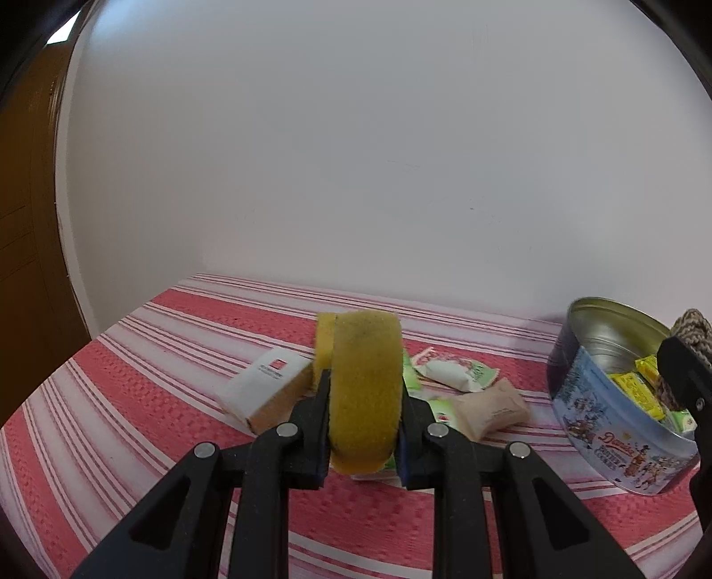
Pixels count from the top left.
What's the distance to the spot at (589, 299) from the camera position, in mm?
252 millimetres
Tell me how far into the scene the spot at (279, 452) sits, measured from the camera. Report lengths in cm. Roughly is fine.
7 centimetres
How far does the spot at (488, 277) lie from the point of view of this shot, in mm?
353 millimetres
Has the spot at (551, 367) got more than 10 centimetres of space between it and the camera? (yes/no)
yes
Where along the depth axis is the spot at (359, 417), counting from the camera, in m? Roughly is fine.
0.08 metres
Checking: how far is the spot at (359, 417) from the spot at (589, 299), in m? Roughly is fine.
0.34 metres
